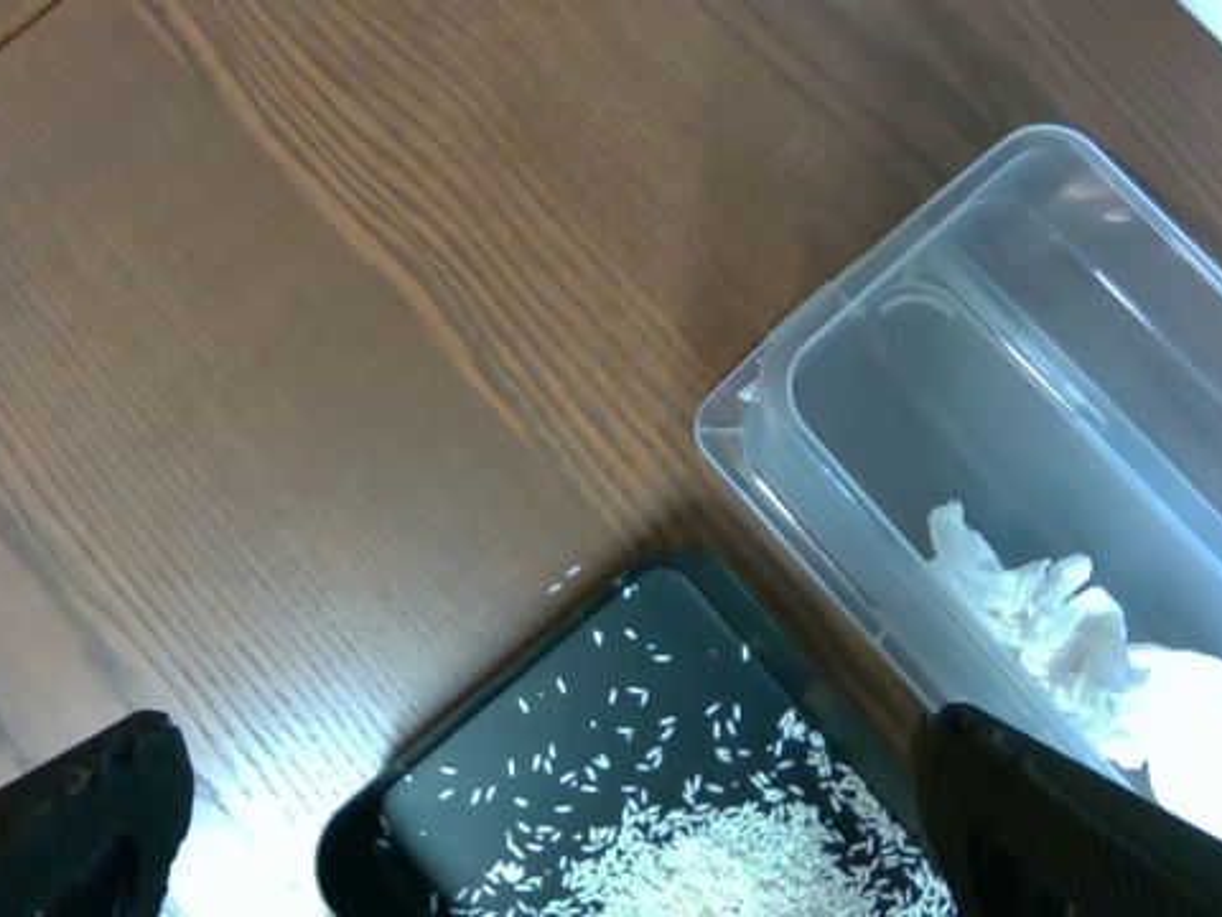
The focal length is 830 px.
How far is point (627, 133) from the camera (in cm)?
37.1
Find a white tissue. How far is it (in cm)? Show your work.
Location: (1154, 699)
Opposite edges: (1100, 749), (1185, 651)
Size in pixels = √((1185 − 1100)² + (749 − 651)²) = 130 px
Actual size ≈ 4.9 cm
Distance = focal length × actual size ÷ size in pixels = 830 × 4.9 ÷ 130 = 31.3 cm
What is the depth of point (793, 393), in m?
0.353
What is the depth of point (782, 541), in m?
0.347
